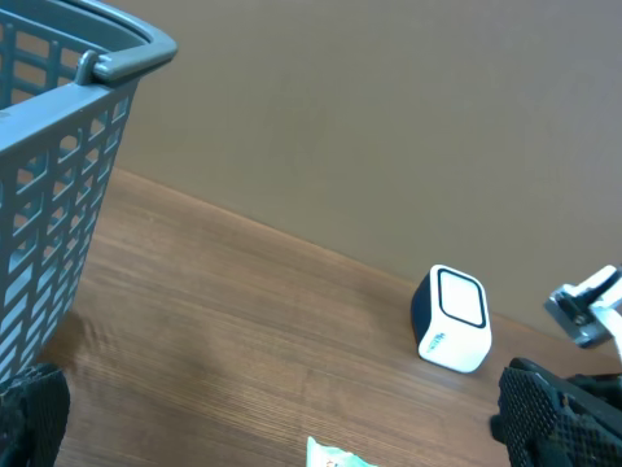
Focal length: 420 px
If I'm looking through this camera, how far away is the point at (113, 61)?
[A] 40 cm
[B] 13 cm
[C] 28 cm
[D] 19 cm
[D] 19 cm
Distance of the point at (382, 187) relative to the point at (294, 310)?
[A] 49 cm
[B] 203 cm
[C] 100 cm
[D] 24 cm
[D] 24 cm
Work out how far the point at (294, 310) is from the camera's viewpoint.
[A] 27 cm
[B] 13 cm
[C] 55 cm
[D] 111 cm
[C] 55 cm
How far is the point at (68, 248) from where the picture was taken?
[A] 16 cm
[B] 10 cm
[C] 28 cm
[C] 28 cm
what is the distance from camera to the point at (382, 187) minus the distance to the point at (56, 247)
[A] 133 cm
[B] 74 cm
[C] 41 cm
[C] 41 cm
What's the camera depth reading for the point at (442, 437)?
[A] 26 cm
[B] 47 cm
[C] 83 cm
[B] 47 cm
